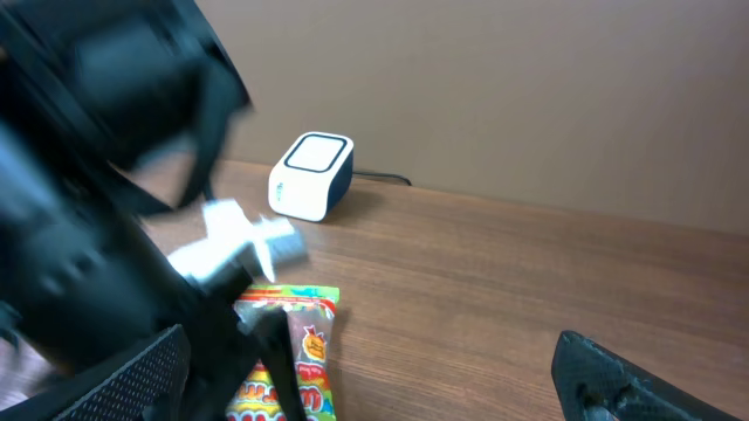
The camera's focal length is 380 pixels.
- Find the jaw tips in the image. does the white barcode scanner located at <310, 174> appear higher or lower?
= higher
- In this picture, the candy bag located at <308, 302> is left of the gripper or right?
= left
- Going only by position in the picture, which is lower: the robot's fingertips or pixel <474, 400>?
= pixel <474, 400>
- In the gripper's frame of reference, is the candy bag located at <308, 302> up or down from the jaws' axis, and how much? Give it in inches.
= 5.3 down
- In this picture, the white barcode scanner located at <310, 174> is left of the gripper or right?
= left
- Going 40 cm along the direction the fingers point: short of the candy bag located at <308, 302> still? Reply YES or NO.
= NO
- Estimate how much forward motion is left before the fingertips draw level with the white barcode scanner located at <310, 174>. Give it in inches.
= 15.8
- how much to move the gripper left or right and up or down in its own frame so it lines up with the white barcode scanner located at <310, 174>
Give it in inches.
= 3.2 left and 3.8 down
